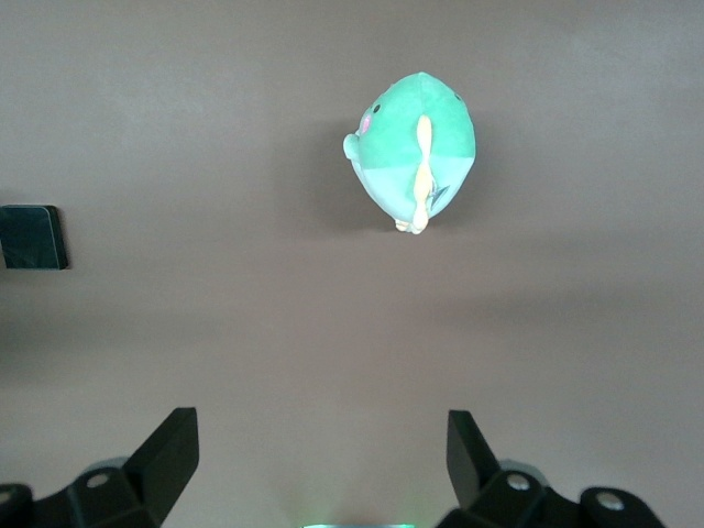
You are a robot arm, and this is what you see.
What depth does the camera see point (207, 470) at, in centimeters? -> Its depth is about 64.9 cm.
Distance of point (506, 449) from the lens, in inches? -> Somewhere near 24.6 in.
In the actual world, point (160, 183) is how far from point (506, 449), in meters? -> My estimate is 0.609 m.
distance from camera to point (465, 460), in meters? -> The camera is 0.124 m from point (465, 460).
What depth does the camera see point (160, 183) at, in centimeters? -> It's roughly 53.7 cm from the lens.
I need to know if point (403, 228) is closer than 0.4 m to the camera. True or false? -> False.
